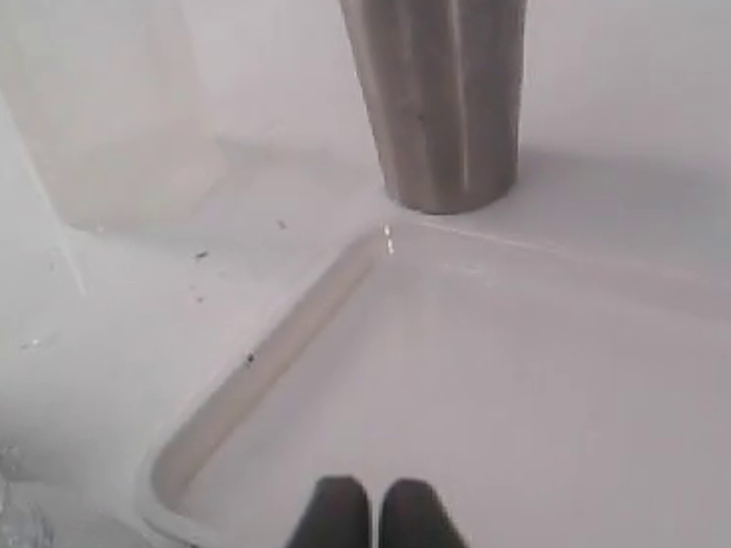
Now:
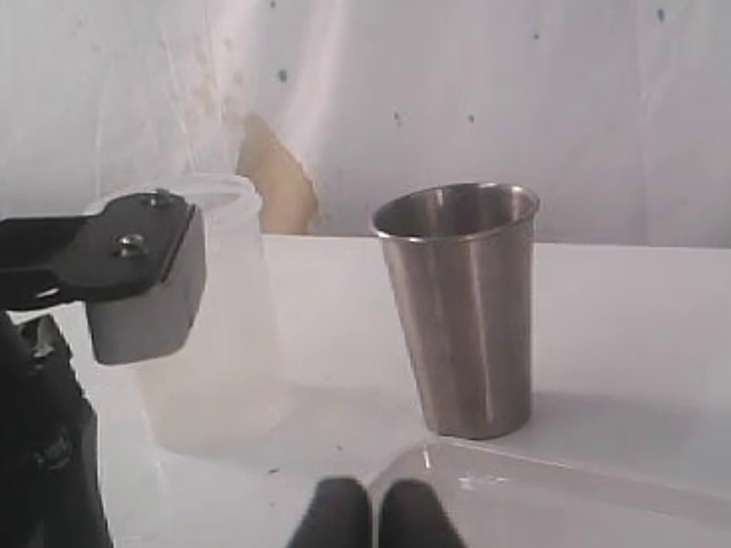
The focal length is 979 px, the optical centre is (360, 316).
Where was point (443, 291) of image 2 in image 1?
[411, 25]
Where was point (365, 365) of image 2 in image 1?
[311, 112]
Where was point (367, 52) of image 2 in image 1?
out of view
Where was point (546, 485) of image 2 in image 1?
[538, 274]
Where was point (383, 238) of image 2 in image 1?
out of view
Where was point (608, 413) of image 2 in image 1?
[612, 175]
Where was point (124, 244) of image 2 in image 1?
moved
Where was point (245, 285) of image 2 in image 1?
[149, 15]
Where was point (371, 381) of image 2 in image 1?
[319, 133]
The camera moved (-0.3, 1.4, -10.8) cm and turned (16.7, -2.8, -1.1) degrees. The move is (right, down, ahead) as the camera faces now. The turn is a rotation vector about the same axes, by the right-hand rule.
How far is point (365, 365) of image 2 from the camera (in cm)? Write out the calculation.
Same point in image 1: (311, 112)
Lens distortion: small
With the camera's turn undone = (311, 112) rotated by (-16.7, 2.8, 1.1) degrees = (361, 400)
Disparity in y = 400 - 365 = 35 px
Pixels from centre = 400 - 316 = 84 px
Depth = (focal length × move down - pixels from centre × move ahead) / disparity = (979 × 1.4 - 84 × (-10.8)) / 35 = (1370.6 - (-907.2)) / 35 = 2277.8 / 35 = 65.1 cm
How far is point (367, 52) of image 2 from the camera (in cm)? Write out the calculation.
Same point in image 1: out of view, so can't triangulate
Depth by eye ≈ 86.7 cm
